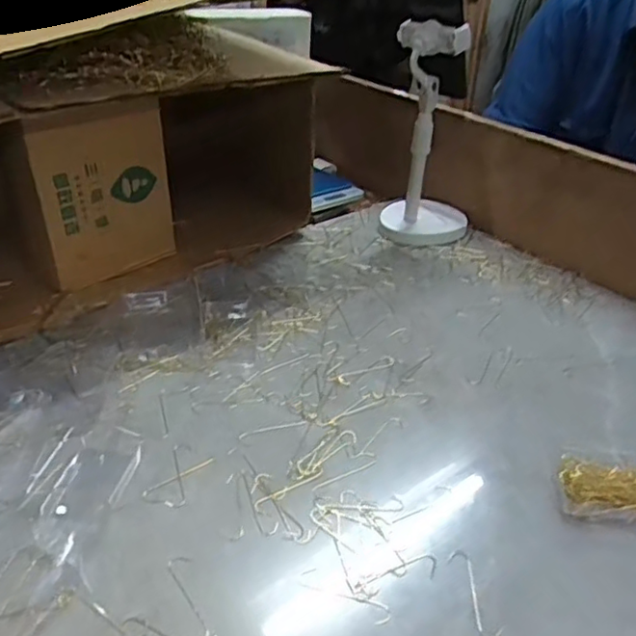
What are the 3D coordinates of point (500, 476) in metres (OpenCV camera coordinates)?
(0.141, 0.123, 0.487)

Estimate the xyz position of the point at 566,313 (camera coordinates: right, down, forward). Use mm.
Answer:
(292, -5, 740)

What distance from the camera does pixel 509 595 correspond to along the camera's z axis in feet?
1.358

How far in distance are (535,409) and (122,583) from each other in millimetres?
378

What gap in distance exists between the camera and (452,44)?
73.3 centimetres

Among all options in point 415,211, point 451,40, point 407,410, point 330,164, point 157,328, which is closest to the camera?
point 407,410

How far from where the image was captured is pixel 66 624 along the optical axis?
384 millimetres

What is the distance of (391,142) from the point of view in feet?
3.209

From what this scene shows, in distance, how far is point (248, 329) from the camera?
2.126ft

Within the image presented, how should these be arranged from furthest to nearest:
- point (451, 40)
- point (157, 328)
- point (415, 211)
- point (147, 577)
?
point (415, 211) > point (451, 40) > point (157, 328) > point (147, 577)

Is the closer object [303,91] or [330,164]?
[303,91]

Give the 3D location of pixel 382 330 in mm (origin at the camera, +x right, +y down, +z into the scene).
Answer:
(69, 13, 678)

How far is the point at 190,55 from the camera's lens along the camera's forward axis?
63.2 centimetres

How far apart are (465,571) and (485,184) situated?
1.997 ft

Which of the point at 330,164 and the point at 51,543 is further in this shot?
the point at 330,164

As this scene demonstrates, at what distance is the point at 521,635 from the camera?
0.390m

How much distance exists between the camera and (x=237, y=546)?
1.432 feet

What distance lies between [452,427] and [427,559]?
0.137 m

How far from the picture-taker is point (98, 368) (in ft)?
1.962

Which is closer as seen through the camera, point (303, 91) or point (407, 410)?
point (407, 410)

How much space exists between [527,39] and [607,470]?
106.6 cm

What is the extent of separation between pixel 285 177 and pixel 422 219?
0.203 meters

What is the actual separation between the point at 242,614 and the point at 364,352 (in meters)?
0.306
